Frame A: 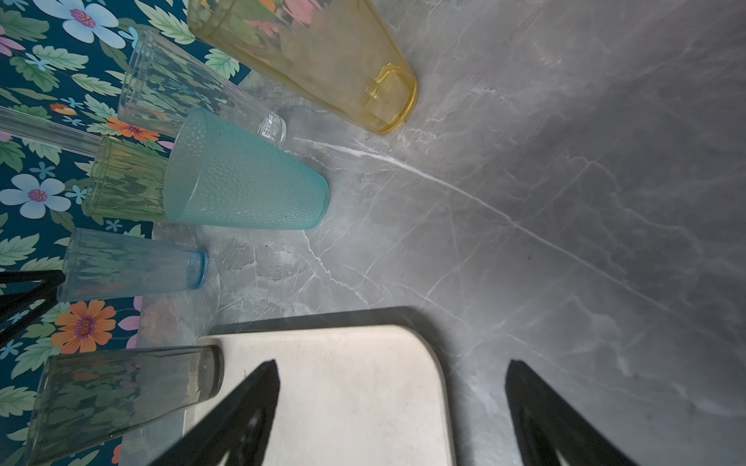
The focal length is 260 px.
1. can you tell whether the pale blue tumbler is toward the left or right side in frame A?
left
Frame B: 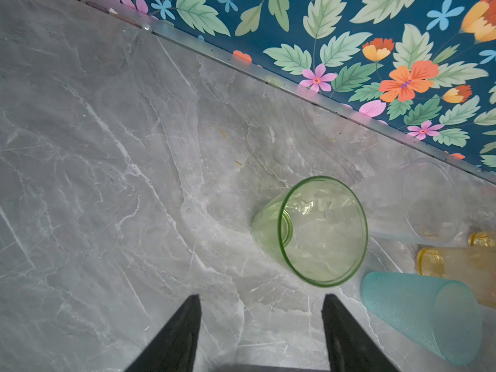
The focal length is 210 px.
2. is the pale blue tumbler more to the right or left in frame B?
right
